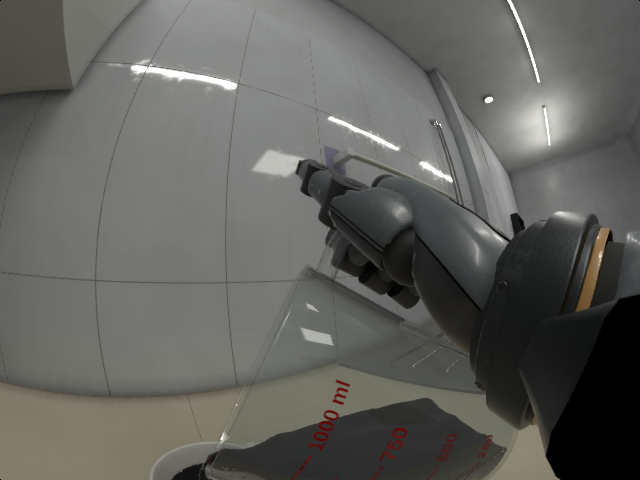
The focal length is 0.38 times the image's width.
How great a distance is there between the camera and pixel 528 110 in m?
1.842

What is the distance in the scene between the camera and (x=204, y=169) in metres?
0.433

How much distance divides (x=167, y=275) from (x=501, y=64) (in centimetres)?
273.2

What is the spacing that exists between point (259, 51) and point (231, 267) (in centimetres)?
65.9

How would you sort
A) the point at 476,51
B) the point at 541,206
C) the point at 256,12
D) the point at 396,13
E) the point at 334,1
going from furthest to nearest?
the point at 541,206 → the point at 476,51 → the point at 396,13 → the point at 334,1 → the point at 256,12

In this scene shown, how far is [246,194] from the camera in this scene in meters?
0.480

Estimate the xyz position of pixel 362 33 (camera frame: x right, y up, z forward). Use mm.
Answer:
(264, 1283, 1091)

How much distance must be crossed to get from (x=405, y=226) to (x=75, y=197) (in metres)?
0.507

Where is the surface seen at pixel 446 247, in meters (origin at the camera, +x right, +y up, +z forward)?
(0.037, -0.002, 0.064)

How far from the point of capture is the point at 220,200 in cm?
44.4

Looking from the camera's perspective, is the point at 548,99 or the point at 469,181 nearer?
the point at 469,181

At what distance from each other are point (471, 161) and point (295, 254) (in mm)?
1546

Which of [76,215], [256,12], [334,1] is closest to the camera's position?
[76,215]

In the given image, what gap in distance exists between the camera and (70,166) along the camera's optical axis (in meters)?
0.259

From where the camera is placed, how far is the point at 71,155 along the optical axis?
26.0 centimetres

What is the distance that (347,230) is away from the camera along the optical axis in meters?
0.104

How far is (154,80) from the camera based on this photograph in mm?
377

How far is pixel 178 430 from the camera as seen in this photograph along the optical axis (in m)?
0.207

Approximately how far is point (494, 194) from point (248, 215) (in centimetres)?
259.4

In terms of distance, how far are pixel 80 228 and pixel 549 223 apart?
0.523 m

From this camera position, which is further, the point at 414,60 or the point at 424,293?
the point at 414,60

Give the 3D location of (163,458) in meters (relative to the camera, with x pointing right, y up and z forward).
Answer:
(-0.116, -0.162, 0.097)

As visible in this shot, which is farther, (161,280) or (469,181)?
(469,181)
